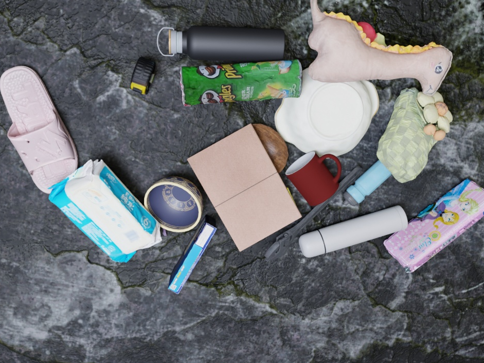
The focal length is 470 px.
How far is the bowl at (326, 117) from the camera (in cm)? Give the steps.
Edge pixels: (359, 80), (321, 155)
Real size across the view ≈ 16.6 cm
Size in the image = sqrt((359 - 321)^2 + (155 - 80)^2) = 84 px
Depth = focal length * real size / size in the image = 470 * 16.6 / 84 = 92.9 cm
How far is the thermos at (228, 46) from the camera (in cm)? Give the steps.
Edge pixels: (156, 42), (284, 47)
Real size across the view ≈ 23.7 cm
Size in the image = sqrt((284 - 156)^2 + (47 - 42)^2) = 128 px
Depth = focal length * real size / size in the image = 470 * 23.7 / 128 = 87.0 cm
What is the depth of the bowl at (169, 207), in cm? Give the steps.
Edge pixels: (143, 204), (202, 204)
Real size across the view ≈ 11.4 cm
Size in the image = 202 - 143 = 59 px
Depth = focal length * real size / size in the image = 470 * 11.4 / 59 = 90.8 cm
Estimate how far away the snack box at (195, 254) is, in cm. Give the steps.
Edge pixels: (214, 218), (170, 290)
Real size across the view ≈ 16.6 cm
Size in the image = sqrt((214 - 170)^2 + (290 - 218)^2) = 84 px
Depth = focal length * real size / size in the image = 470 * 16.6 / 84 = 92.9 cm
